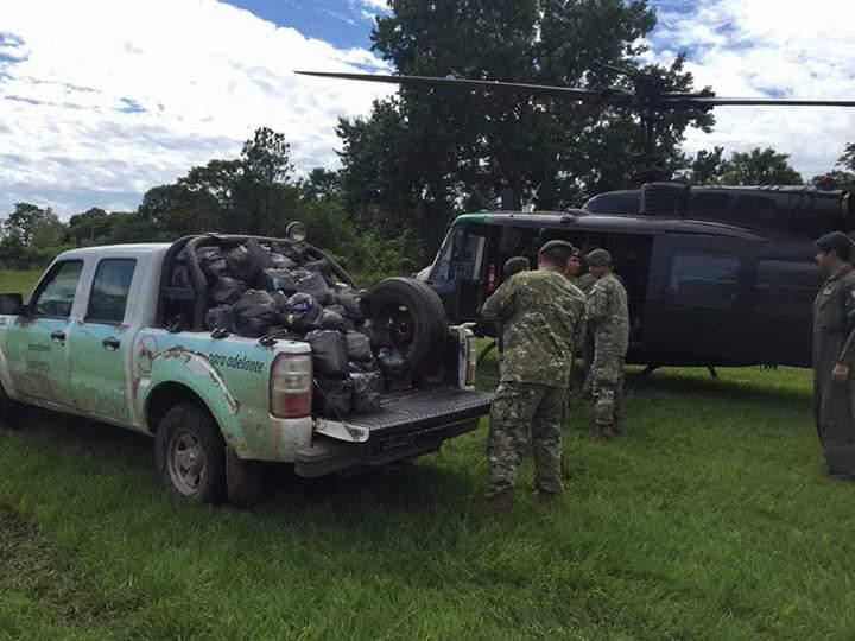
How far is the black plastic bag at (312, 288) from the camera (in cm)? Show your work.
Edge pixels: (296, 281), (331, 299)
True span ~ 29.8 cm
Apparent span = sqrt((331 - 296)**2 + (299 - 281)**2) = 39 px
Focal length ~ 710 px
Distance from the camera = focal length * true span / apparent span = 710 * 29.8 / 39 = 542.5 cm
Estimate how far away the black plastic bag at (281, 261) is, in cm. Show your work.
Edge pixels: (270, 257), (296, 264)
True span ~ 20.4 cm
Apparent span = sqrt((296 - 270)**2 + (264 - 257)**2) = 27 px
Distance from the camera = focal length * true span / apparent span = 710 * 20.4 / 27 = 536.4 cm
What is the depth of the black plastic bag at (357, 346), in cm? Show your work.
Edge pixels: (358, 331), (359, 361)
True span ~ 19.4 cm
Apparent span = sqrt((359 - 358)**2 + (361 - 331)**2) = 30 px
Distance from the camera = focal length * true span / apparent span = 710 * 19.4 / 30 = 459.1 cm
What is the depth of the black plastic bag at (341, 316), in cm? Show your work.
Edge pixels: (322, 319), (353, 319)
True span ~ 21.8 cm
Apparent span = 353 - 322 = 31 px
Distance from the camera = focal length * true span / apparent span = 710 * 21.8 / 31 = 499.3 cm
